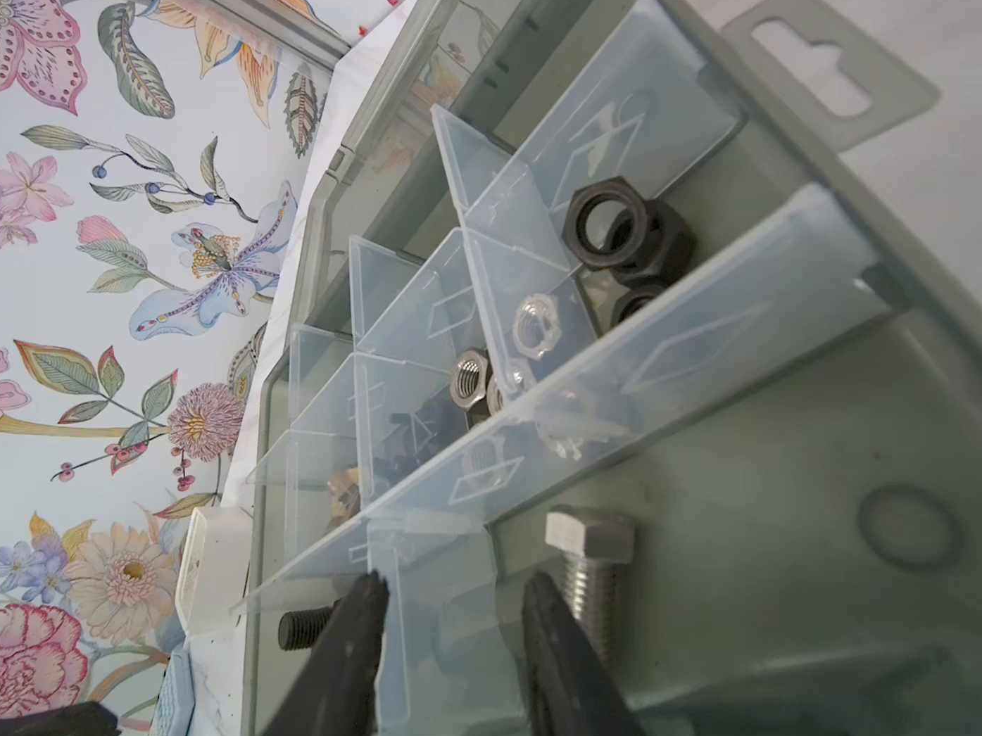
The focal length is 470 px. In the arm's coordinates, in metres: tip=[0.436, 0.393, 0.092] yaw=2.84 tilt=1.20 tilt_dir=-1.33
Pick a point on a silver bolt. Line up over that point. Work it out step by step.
Silver bolt: at (591, 571)
Where the gripper would land: (648, 589)
Gap right in the image ≈ -0.008 m
Gap up in the image ≈ 0.004 m
Image right, in the arm's axes = (cos(yaw), sin(yaw)) = (cos(2.84), sin(2.84)) = (-0.955, 0.297)
Image up, in the arm's axes = (-sin(yaw), cos(yaw)) = (-0.297, -0.955)
Move = gap right × image right + gap up × image up = -0.008 × (-0.955, 0.297) + 0.004 × (-0.297, -0.955) = (0.006, -0.006) m
New position = tip + move = (0.436, 0.393) + (0.006, -0.006) = (0.442, 0.387) m
Length of the move = √(0.006² + (-0.006)²) = 0.008 m
Lined up already (within 0.02 m)? 0.008 < 0.02, so yes
